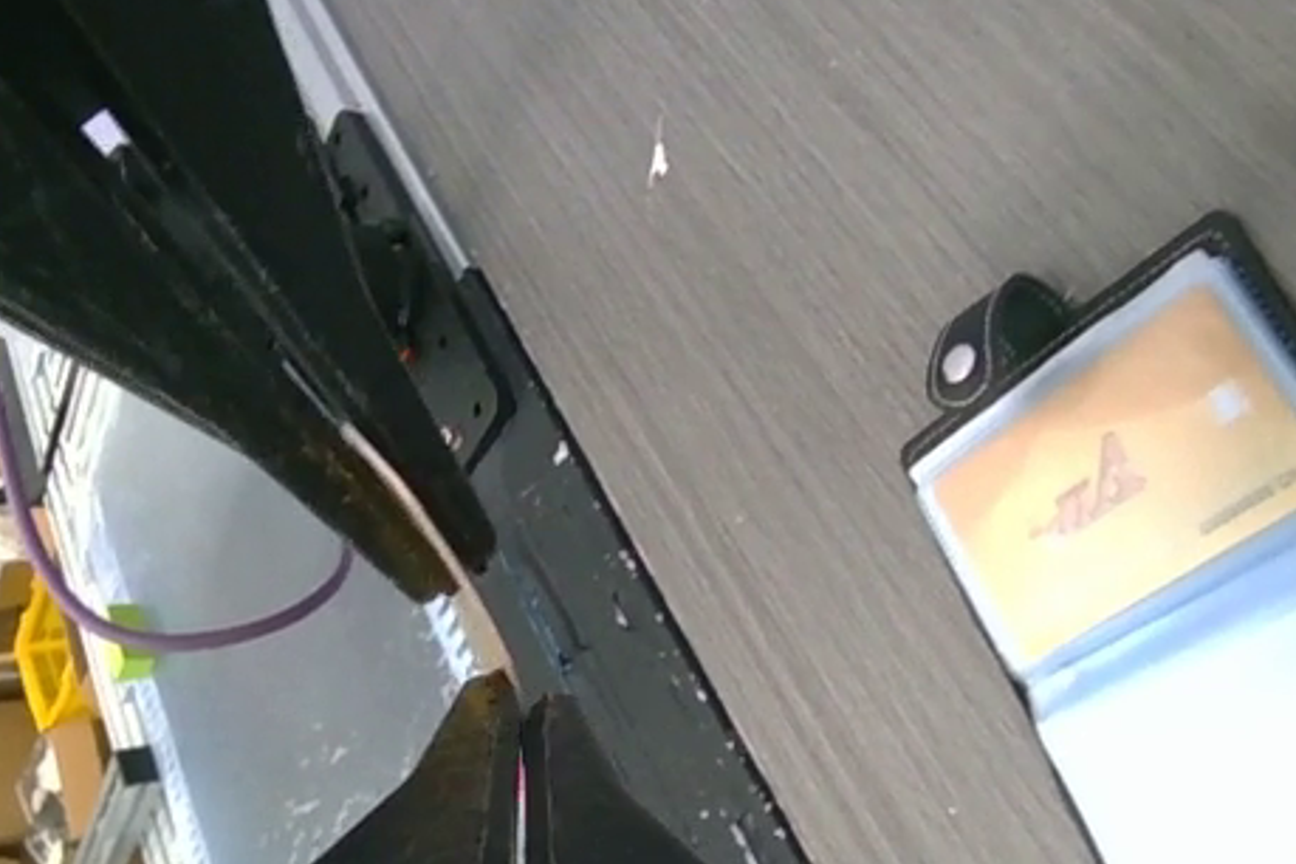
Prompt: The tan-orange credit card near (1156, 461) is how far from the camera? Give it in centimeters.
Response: Close to 28.3 centimeters.

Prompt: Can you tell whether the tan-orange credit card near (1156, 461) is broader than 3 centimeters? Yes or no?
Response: yes

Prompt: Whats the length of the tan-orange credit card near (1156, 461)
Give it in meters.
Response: I make the tan-orange credit card near (1156, 461) about 0.086 meters.

